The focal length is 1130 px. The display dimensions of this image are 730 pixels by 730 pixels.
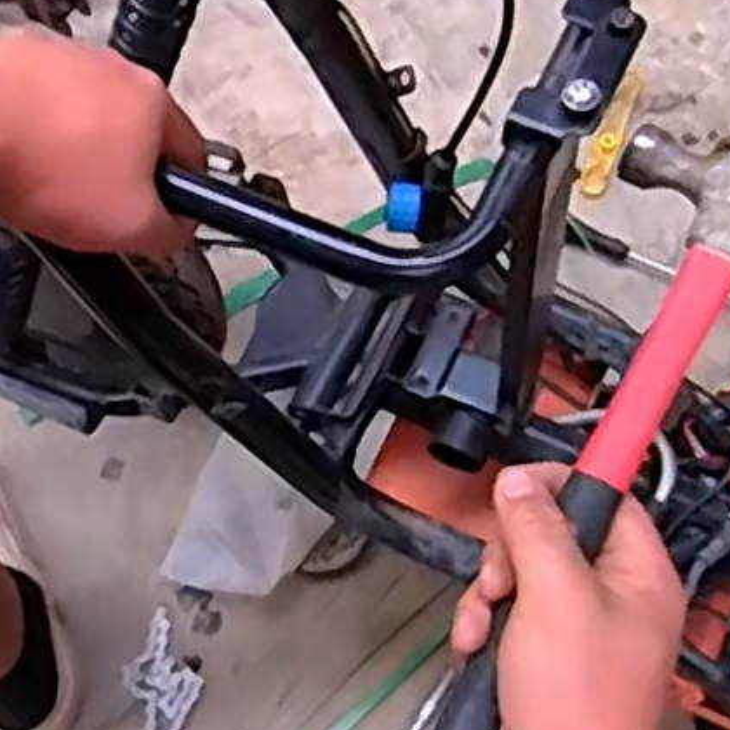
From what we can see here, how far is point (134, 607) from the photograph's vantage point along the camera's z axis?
1.016 meters

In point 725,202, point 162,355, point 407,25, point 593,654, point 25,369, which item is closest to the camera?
point 593,654

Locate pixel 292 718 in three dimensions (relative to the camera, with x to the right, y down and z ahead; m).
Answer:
(-0.064, 0.315, 0.993)

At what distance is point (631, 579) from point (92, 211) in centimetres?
24.5

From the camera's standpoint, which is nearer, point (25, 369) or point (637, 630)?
point (637, 630)

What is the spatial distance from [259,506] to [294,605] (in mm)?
100

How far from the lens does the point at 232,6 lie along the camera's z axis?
50.48 inches

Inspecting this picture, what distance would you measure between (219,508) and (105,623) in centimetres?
14.9

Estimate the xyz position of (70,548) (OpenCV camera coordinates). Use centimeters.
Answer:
(-27.7, 17.3, 103.7)

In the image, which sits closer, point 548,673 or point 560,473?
point 548,673

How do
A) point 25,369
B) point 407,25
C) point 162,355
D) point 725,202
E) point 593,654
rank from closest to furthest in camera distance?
1. point 593,654
2. point 725,202
3. point 162,355
4. point 25,369
5. point 407,25

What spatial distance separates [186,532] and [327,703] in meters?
0.198

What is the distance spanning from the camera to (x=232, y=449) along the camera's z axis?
1048 mm

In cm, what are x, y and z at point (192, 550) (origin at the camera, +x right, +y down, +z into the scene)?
(-15.8, 16.9, 101.9)

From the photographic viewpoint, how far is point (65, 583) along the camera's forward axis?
102.7 cm

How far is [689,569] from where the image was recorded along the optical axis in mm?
747

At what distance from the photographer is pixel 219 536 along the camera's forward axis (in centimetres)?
101.4

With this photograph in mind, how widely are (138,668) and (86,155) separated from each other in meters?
0.687

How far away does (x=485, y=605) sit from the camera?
446 mm

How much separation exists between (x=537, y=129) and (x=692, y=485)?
1.355ft

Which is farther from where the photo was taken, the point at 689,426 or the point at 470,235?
the point at 689,426

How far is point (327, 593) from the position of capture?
102.9 centimetres

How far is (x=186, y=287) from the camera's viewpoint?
2.711 ft
